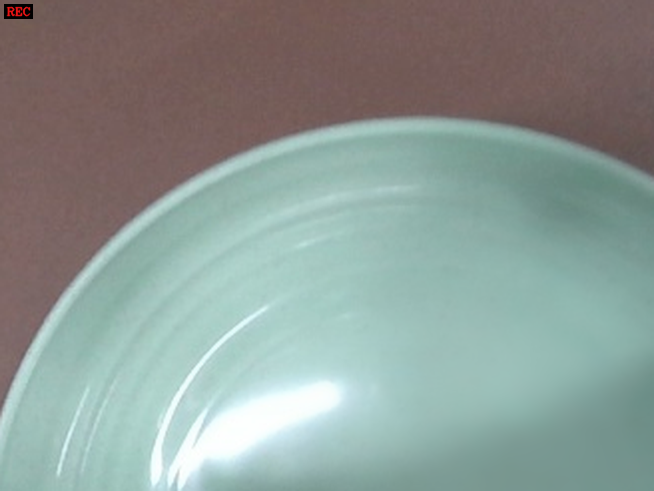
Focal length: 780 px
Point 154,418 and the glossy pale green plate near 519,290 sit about 95 mm from each other.
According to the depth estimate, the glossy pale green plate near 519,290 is 185 mm from the camera.
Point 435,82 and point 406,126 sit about 32 mm from each other.
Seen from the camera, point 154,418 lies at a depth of 190 mm.
